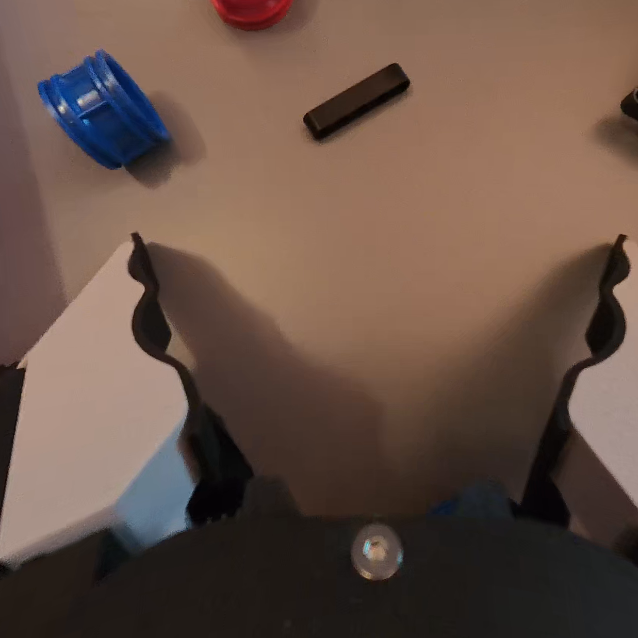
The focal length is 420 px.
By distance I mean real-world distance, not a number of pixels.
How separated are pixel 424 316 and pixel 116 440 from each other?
0.092m

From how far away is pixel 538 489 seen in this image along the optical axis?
0.126 m

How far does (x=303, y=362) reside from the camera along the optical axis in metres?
0.140

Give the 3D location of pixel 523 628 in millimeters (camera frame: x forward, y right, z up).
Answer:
(45, 22, -32)

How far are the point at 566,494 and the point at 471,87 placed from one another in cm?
13.1

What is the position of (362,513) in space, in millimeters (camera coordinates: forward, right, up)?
(136, 16, -58)

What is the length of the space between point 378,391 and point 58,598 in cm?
9.2

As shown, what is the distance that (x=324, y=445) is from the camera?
138 millimetres

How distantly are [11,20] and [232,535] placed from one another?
0.667 ft

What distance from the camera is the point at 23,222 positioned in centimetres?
15.7

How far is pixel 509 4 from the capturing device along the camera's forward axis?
131mm

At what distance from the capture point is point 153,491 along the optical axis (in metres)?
0.070

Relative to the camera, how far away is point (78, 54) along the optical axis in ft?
0.516

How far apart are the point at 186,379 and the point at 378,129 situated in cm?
10.6

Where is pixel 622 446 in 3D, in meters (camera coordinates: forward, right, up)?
(0.061, 0.048, -0.019)

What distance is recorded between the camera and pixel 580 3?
127 millimetres

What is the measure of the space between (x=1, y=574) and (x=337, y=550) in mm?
42

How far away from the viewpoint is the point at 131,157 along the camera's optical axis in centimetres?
13.9
